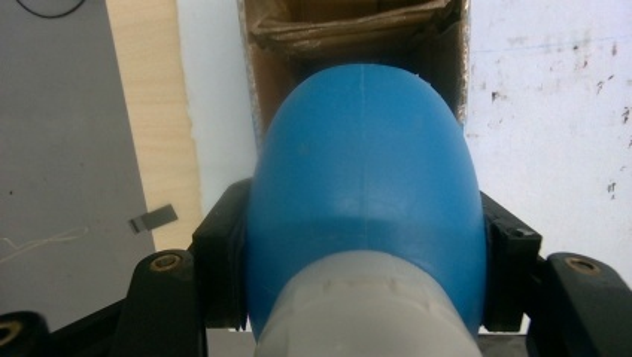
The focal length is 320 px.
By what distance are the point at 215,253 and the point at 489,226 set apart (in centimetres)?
6.7

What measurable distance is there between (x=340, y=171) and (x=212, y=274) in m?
0.037

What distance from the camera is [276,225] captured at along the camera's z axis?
0.242ft

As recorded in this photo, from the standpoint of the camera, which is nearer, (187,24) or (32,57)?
(187,24)

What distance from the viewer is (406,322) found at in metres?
0.050

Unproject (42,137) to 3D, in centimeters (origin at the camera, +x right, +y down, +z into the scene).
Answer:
(-92.6, -14.0, 108.4)

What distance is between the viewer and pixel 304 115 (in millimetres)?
81

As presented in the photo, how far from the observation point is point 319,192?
7.2cm

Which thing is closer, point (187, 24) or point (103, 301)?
point (187, 24)

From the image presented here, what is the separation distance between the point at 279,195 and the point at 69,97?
4.202 ft

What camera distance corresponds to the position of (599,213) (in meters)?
0.315

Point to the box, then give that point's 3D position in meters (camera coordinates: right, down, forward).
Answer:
[358,29], at (0.023, -0.083, 0.178)

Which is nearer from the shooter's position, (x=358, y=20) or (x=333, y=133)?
(x=333, y=133)

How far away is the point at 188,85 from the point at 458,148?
32.4 centimetres

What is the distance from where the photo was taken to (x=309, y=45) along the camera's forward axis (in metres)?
0.214

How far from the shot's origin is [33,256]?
1.194 m

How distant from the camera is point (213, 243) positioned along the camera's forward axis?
2.80 inches

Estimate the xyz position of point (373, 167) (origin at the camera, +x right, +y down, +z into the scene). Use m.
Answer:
(0.013, -0.003, 0.072)
